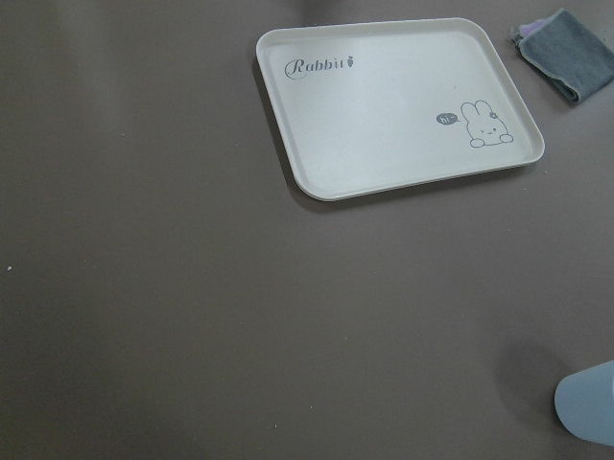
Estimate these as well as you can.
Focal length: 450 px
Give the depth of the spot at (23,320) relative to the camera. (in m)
Roughly 0.354m
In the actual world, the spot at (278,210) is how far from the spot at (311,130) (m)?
Roughly 0.102m
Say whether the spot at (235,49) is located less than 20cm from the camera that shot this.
No
